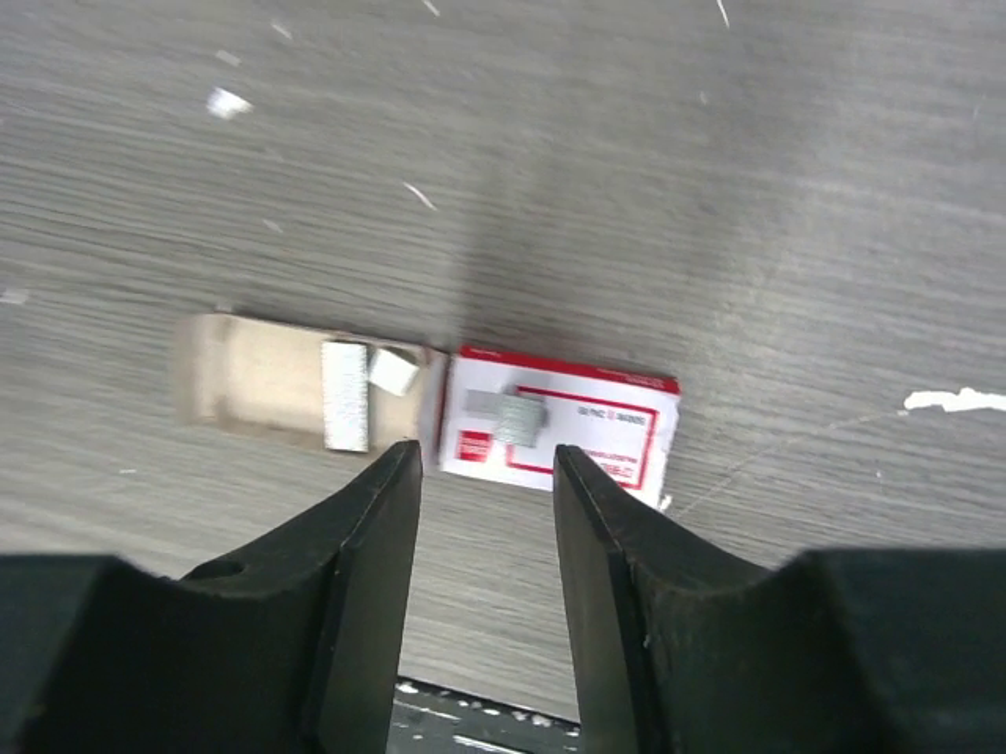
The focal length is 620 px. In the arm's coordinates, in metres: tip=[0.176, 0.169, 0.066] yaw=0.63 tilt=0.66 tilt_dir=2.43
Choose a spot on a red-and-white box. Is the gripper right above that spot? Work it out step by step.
Red-and-white box: at (620, 415)
Spot straight below the gripper: (509, 414)
Error right in the picture: about 0.033 m
Error up in the picture: about 0.001 m
Picture right, in the arm's axes = (cos(yaw), sin(yaw)) = (cos(0.63), sin(0.63)) = (0.808, 0.589)
Picture up, in the arm's axes = (-sin(yaw), cos(yaw)) = (-0.589, 0.808)
Move = error right * picture right + error up * picture up = 0.033 * (0.808, 0.589) + 0.001 * (-0.589, 0.808) = (0.026, 0.020) m
Target = tip + move = (0.176, 0.169) + (0.026, 0.020) = (0.202, 0.189) m
Distance to move = sqrt(0.026^2 + 0.020^2) = 0.033 m
Lined up (within 0.02 m)? 0.033 >= 0.02, so no
